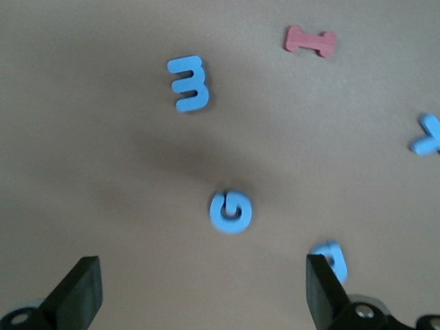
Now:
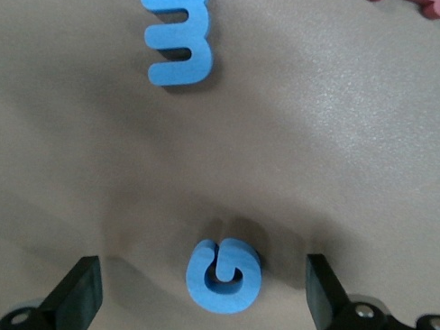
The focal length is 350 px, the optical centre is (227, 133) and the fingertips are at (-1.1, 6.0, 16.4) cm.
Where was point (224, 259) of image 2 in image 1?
[230, 201]
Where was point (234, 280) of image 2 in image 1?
[237, 214]
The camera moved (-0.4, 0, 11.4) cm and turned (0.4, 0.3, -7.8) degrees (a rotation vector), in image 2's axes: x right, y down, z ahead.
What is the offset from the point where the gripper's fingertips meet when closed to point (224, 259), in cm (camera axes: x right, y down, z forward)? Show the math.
Same point in image 1: (230, 201)
Lens distortion: small
With the camera's turn undone = (230, 201) rotated by (-0.4, -0.3, 7.8) degrees = (219, 203)
Shift in y = 203 - 259 = -56 px
Pixels from centre = 203 - 133 = 70 px
Depth = (focal length × move down - pixels from centre × move ahead) / shift = (350 × 0 - 70 × 11.4) / (-56) = (0 - 798) / (-56) = -798 / (-56) = 14.2 cm
Right of the camera = (x - centre x) × depth / focal length = (224 - 227) × 14.2 / 350 = -0.1 cm
Down from the camera = (y - centre y) × depth / focal length = (259 - 133) × 14.2 / 350 = 5.1 cm
Offset = (right, down, depth) - fingertips = (-0.1, 5.1, 14.2) - (-1.1, 6.0, 16.4) = (1.0, -0.9, -2.2) cm
Would closing now pinch that exact spot? maybe
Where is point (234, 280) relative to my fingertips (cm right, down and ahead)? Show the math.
Same point in image 1: (237, 214)
Lens distortion: small
With the camera's turn undone = (237, 214) rotated by (-0.4, -0.3, 7.8) degrees = (224, 217)
Shift in y = 217 - 280 = -63 px
Pixels from centre = 217 - 133 = 84 px
Depth = (focal length × move down - pixels from centre × move ahead) / shift = (350 × 0 - 84 × 11.4) / (-63) = (0 - 957.6) / (-63) = -957.6 / (-63) = 15.2 cm
Right of the camera = (x - centre x) × depth / focal length = (234 - 227) × 15.2 / 350 = 0.3 cm
Down from the camera = (y - centre y) × depth / focal length = (280 - 133) × 15.2 / 350 = 6.4 cm
Offset = (right, down, depth) - fingertips = (0.3, 6.4, 15.2) - (-1.1, 6.0, 16.4) = (1.4, 0.4, -1.2) cm
Would closing now pinch that exact spot? yes
